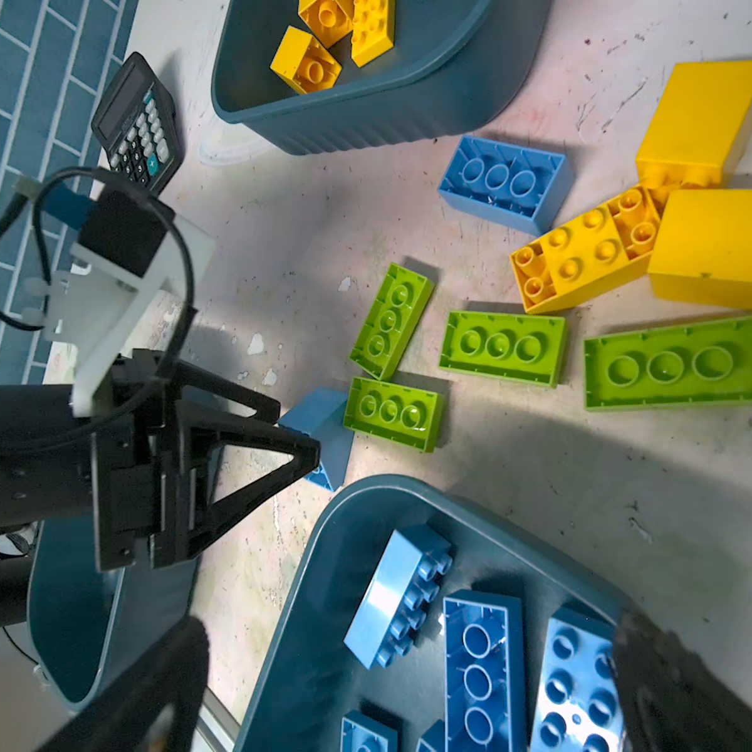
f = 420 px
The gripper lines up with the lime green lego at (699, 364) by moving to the right.
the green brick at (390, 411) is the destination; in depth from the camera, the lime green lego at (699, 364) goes farther
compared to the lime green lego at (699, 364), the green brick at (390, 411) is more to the left in this shot.
